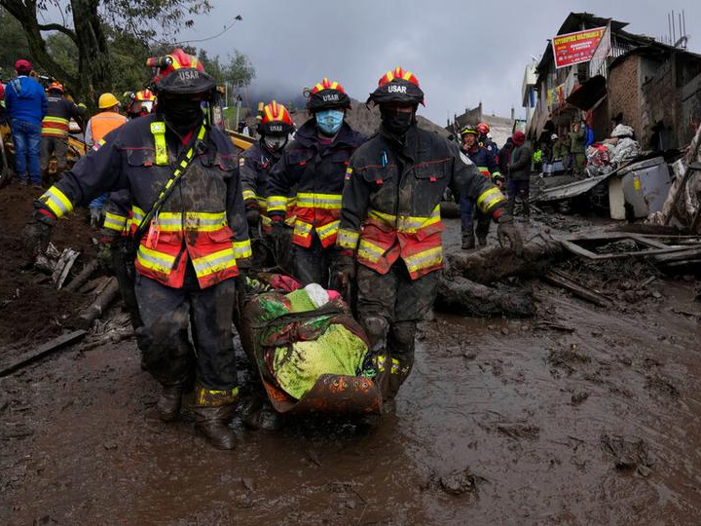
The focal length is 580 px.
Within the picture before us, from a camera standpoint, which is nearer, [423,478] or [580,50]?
[423,478]

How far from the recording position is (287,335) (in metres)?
3.21

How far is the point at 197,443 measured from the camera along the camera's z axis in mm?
3341

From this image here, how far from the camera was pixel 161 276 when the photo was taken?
323 centimetres

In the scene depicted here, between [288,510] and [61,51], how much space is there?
34.0 m

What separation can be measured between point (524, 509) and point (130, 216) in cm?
274

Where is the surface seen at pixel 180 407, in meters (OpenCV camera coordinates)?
(-1.04, 0.89, 3.62)

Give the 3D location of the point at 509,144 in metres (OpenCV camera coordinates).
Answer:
(3.61, -2.68, 12.87)

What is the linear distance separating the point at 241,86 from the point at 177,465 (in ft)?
152

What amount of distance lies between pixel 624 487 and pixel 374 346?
154 centimetres

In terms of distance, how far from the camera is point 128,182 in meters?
3.33

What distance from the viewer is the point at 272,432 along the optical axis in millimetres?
3445

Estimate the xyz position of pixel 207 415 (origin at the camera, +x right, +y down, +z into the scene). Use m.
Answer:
(-0.83, 0.89, 3.42)

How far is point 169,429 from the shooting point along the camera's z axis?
11.5ft

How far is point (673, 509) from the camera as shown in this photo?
2591 mm

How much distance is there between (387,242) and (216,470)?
1643mm

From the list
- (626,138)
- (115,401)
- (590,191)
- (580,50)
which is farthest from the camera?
(580,50)

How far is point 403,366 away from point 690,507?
176 centimetres

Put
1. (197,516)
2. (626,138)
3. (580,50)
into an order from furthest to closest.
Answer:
(580,50)
(626,138)
(197,516)

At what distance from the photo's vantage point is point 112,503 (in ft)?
9.12

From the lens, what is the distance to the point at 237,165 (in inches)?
136

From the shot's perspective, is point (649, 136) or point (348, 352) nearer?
point (348, 352)

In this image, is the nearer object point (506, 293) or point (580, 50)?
point (506, 293)
